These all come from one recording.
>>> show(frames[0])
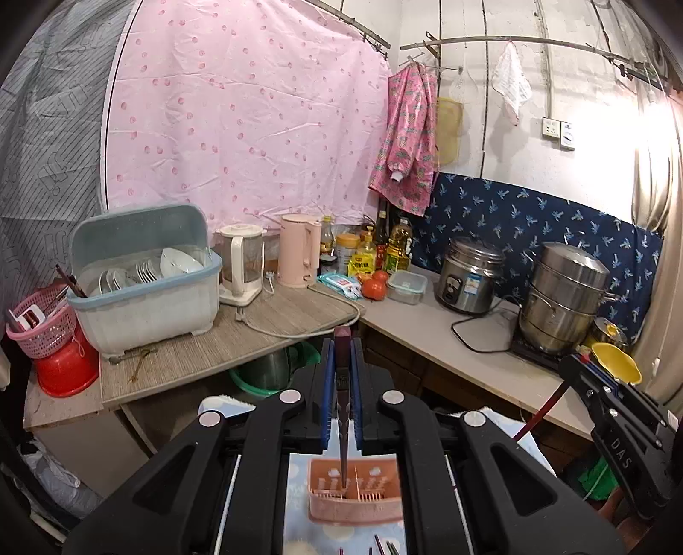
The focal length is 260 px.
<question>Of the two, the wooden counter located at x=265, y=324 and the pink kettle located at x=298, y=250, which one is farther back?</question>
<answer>The pink kettle.</answer>
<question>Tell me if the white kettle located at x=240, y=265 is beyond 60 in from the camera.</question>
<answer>No.</answer>
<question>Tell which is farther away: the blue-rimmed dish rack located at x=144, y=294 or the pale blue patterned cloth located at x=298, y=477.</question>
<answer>The blue-rimmed dish rack.</answer>
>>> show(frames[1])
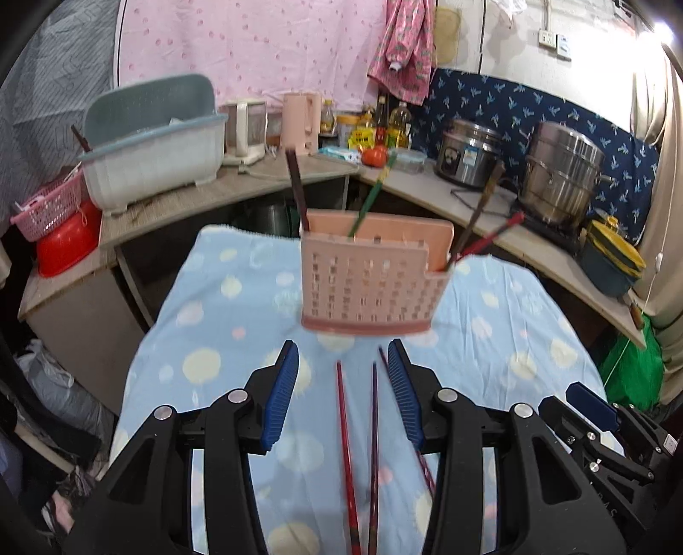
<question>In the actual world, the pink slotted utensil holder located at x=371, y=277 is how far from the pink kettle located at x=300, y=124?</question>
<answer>Roughly 30.8 in.</answer>
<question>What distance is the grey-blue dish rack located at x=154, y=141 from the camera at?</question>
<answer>Roughly 16.5 in.</answer>
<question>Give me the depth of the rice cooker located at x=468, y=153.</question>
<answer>Roughly 32.0 in.</answer>
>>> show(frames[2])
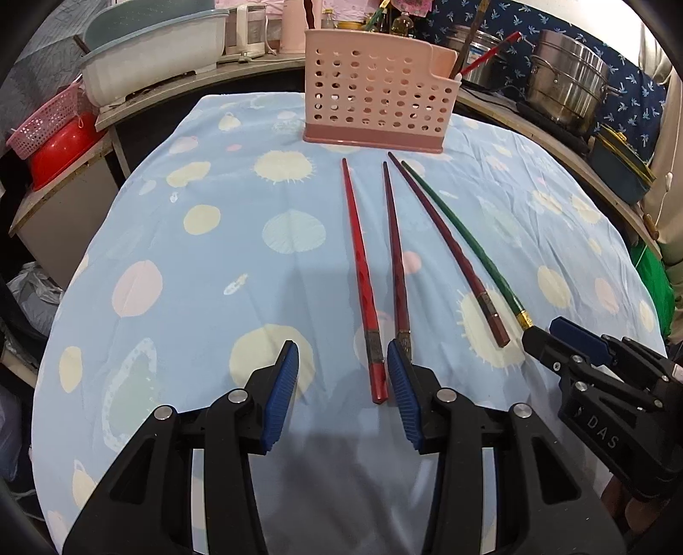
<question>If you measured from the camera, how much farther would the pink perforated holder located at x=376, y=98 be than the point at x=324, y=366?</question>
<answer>Roughly 4.6 in.</answer>
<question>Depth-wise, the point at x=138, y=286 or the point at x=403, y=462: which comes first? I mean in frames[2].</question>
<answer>The point at x=403, y=462.</answer>
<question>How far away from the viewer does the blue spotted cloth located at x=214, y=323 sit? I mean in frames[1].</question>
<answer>Roughly 13.2 in.</answer>
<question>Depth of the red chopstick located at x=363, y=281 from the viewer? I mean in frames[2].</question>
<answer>Roughly 6.6 in.</answer>
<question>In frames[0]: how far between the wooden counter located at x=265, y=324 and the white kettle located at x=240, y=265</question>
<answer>Roughly 7.3 in.</answer>
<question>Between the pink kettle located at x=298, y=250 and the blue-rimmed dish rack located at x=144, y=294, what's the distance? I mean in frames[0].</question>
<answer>Roughly 21.2 in.</answer>
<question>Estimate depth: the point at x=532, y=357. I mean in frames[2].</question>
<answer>Roughly 5.5 in.</answer>
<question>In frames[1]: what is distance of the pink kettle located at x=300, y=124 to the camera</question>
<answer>Roughly 32.3 in.</answer>
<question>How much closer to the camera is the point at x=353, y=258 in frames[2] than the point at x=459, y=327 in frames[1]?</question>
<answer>7.5 in.</answer>
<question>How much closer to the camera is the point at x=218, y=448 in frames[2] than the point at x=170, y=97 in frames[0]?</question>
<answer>17.3 in.</answer>
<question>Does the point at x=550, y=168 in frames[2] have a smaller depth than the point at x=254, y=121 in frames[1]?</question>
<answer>Yes.</answer>
